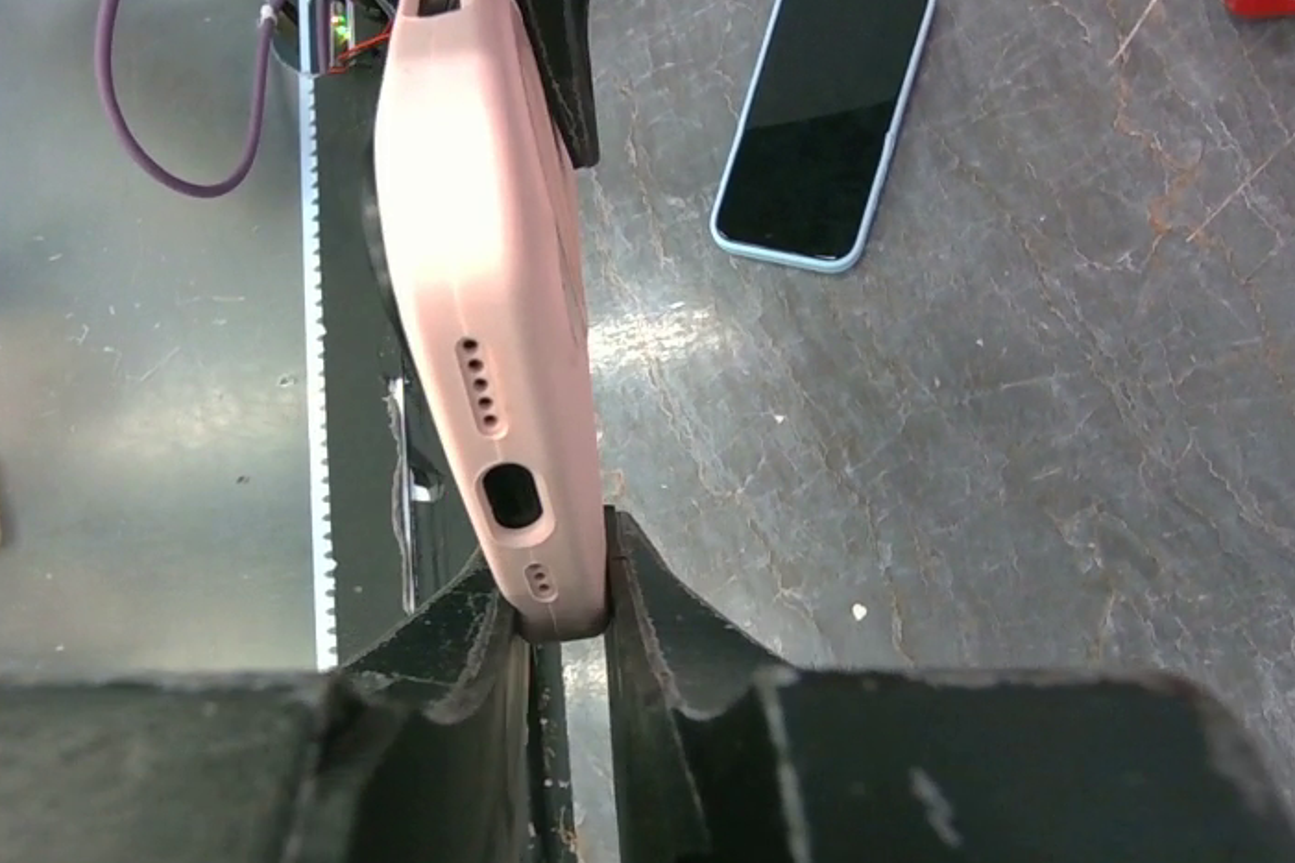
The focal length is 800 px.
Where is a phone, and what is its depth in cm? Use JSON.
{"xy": [845, 34], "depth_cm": 39.2}
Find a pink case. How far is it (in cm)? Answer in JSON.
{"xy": [475, 182], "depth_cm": 7.2}
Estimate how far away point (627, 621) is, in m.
0.10
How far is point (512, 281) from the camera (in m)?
0.07
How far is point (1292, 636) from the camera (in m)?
0.32
